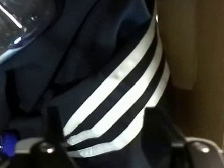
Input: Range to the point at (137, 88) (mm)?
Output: approx. 300 mm
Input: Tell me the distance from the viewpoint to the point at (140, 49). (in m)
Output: approx. 0.288 m
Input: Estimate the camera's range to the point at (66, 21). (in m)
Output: approx. 0.280 m
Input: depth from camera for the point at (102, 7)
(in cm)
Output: approx. 27.7 cm
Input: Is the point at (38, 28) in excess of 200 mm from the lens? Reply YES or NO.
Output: YES
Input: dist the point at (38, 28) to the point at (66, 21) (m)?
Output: approx. 0.024 m
